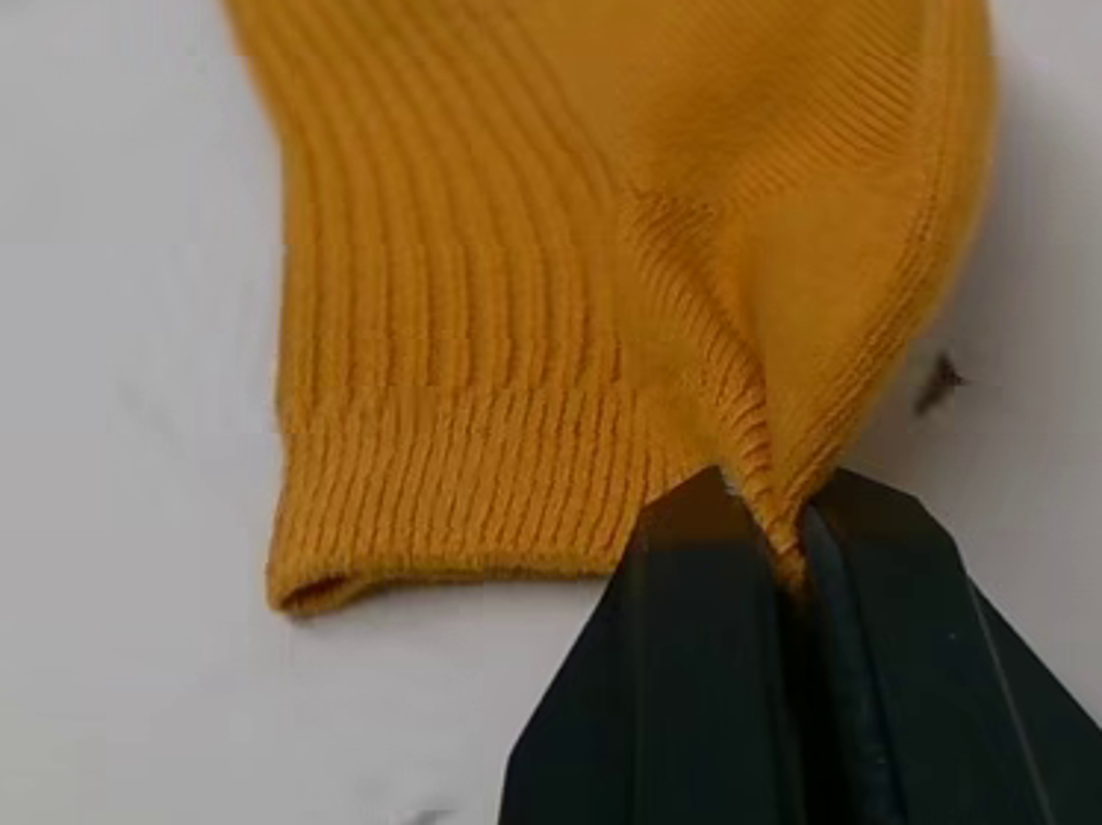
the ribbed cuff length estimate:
0.040 metres
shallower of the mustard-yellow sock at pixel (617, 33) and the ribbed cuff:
the ribbed cuff
